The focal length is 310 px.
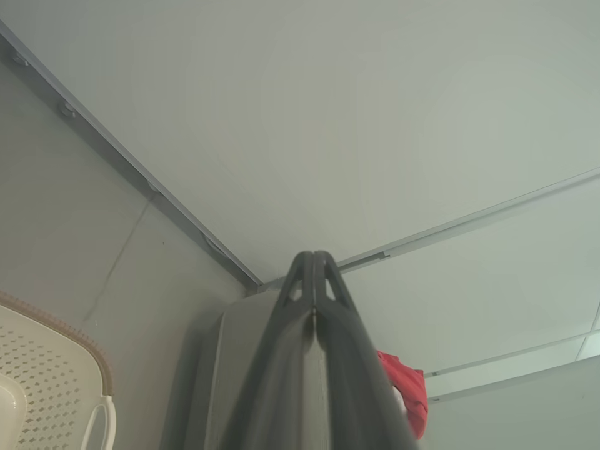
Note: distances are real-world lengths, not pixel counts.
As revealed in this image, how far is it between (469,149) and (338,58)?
39.3 cm

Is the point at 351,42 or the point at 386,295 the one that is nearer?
the point at 351,42

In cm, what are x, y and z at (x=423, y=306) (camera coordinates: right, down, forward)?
(49.5, 32.6, 117.3)

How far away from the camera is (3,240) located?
0.484 meters

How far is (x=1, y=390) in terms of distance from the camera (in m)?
0.395

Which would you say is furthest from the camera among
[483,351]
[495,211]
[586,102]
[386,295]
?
[483,351]

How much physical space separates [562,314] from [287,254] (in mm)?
1274

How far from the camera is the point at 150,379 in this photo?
0.616 metres

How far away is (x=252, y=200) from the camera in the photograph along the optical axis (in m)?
0.813

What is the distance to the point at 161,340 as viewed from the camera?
0.680m

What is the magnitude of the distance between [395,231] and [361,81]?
45.7 centimetres

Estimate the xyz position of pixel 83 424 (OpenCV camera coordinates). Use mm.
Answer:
(-267, 245, 364)

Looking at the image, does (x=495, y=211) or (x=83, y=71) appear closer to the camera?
(x=83, y=71)

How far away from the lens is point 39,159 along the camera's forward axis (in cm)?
59.0

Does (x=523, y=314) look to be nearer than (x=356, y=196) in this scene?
No

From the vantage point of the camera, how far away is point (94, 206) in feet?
2.183

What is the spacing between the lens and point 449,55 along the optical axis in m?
0.582

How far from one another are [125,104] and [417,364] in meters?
1.629

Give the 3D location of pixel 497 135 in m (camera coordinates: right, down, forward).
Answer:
(0.473, -0.214, 0.699)

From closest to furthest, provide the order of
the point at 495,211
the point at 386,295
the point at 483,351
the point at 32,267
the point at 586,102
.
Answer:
the point at 32,267 → the point at 586,102 → the point at 495,211 → the point at 386,295 → the point at 483,351

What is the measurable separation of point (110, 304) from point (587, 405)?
1.871m

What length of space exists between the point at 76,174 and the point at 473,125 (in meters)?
0.877

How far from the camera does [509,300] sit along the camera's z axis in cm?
115.2
